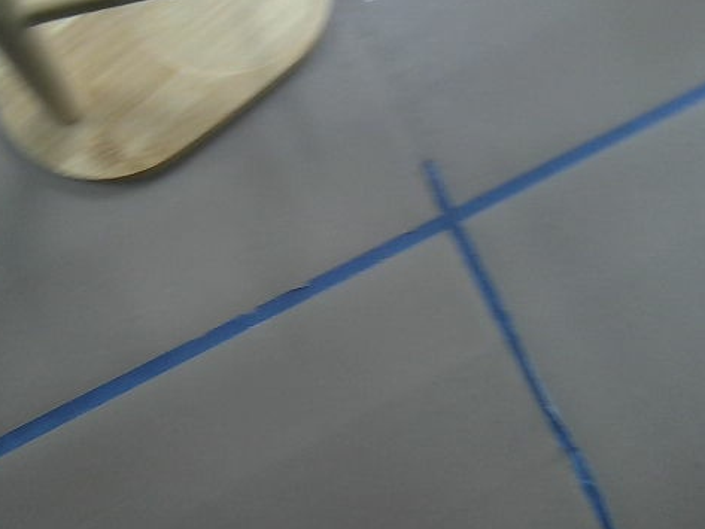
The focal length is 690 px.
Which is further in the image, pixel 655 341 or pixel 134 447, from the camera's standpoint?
pixel 655 341

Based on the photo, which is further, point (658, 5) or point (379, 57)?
point (658, 5)

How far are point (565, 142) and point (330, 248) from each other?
16.9cm

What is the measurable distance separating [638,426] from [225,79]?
331mm

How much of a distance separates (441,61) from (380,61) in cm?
4.0

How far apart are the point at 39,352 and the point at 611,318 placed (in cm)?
34.5

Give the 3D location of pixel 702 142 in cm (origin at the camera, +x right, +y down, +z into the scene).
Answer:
(23.2, -8.1, 46.4)

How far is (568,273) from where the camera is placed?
0.44 m

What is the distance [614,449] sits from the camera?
429 millimetres

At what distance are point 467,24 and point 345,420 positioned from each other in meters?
0.27

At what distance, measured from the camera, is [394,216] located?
42.9 centimetres

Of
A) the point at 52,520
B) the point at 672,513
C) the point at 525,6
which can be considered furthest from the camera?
the point at 525,6

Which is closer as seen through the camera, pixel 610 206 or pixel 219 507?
pixel 219 507

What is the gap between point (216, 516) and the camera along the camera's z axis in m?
0.39

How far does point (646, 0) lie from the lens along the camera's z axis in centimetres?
47.2

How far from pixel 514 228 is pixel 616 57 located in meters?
0.14

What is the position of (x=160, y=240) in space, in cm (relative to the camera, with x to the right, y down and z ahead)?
(-11.4, -1.4, 40.8)

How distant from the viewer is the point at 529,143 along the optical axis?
17.63 inches

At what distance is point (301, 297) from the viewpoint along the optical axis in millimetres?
415

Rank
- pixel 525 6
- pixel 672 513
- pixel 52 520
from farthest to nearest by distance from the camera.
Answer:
pixel 525 6 → pixel 672 513 → pixel 52 520

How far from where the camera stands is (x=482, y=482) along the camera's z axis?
41.5 cm

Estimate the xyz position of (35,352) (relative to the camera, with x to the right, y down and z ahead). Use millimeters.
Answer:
(-181, 50, 391)

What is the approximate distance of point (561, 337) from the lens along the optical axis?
0.43 metres
